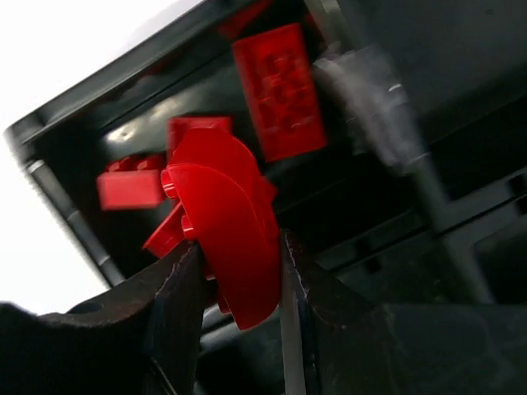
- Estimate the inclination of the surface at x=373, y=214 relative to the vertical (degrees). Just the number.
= 2
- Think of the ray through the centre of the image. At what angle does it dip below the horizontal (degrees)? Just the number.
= 74
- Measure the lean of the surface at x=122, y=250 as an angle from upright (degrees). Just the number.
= 18
